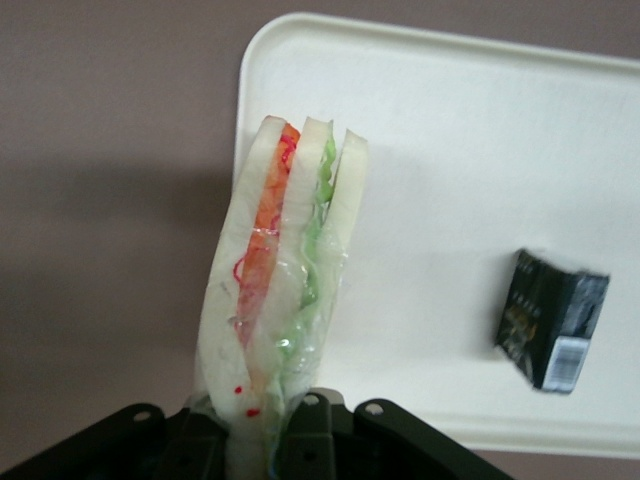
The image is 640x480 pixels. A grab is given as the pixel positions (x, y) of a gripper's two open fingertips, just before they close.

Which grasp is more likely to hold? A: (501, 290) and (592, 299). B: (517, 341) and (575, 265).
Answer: A

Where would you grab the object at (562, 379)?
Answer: [[519, 378], [552, 249]]

